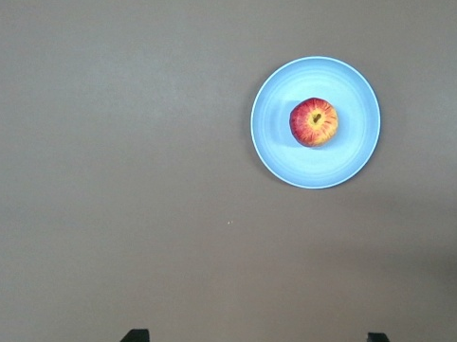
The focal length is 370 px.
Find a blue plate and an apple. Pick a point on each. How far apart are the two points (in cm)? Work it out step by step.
Blue plate: at (326, 166), depth ≈ 59.1 cm
Apple: at (313, 118), depth ≈ 51.6 cm
Gap in the image plane ≈ 6.3 cm
Depth gap = 59.1 − 51.6 = 7.5 cm
Distance = √(gap in the image plane² + depth gap²) = √(6.3² + 7.5²) = 9.8 cm
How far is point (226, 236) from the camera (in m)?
0.632
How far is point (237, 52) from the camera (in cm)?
57.0
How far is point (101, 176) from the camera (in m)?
0.614
